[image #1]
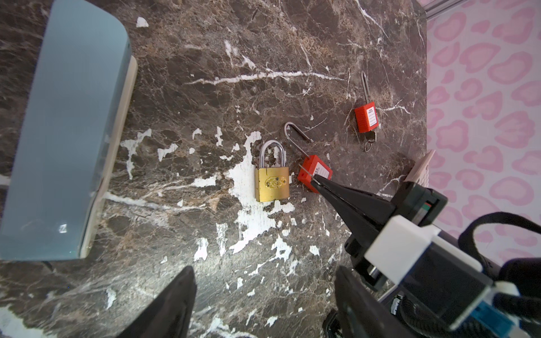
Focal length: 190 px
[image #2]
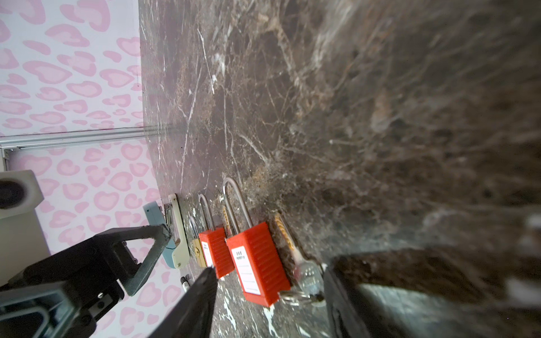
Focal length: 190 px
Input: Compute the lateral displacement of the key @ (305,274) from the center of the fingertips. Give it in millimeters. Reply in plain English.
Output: Something like 23 millimeters right.
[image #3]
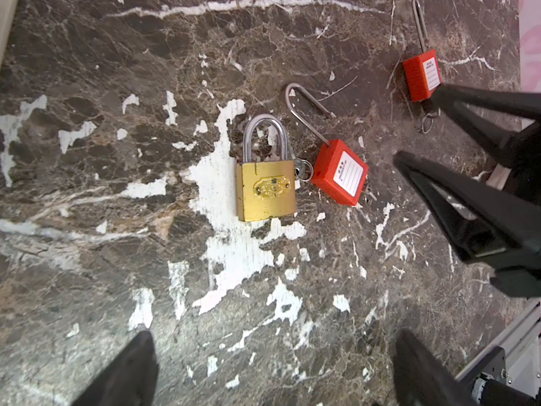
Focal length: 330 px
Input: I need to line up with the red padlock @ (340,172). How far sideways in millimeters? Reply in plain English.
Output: Roughly 62 millimeters right.
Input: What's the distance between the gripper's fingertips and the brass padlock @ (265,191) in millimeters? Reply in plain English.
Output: I'd put it at 144 millimeters.
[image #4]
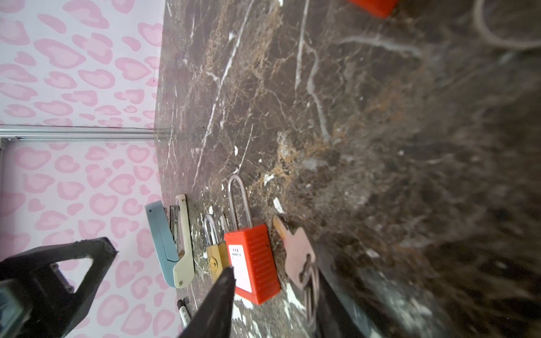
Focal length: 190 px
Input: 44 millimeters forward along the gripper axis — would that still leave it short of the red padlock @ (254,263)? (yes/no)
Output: no
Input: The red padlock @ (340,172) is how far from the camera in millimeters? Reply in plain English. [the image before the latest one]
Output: I'd say 277 millimeters.
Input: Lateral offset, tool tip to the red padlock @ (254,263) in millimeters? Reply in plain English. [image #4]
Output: I'd say 8 millimeters left.
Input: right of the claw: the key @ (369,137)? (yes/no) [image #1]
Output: yes
